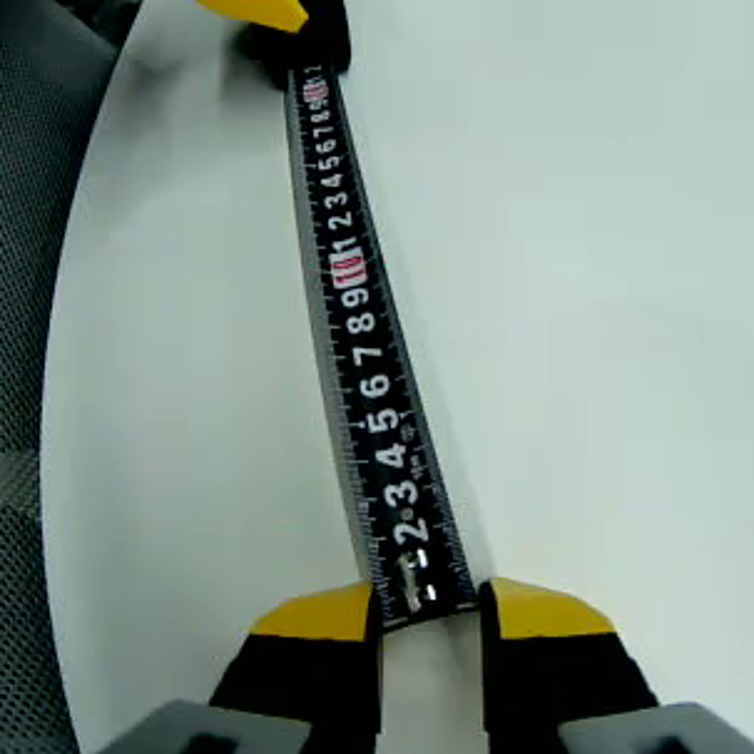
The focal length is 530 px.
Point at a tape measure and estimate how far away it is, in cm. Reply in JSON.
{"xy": [409, 543], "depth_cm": 11.5}
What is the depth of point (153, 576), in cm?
13.1
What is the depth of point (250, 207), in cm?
19.2
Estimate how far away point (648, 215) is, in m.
0.176
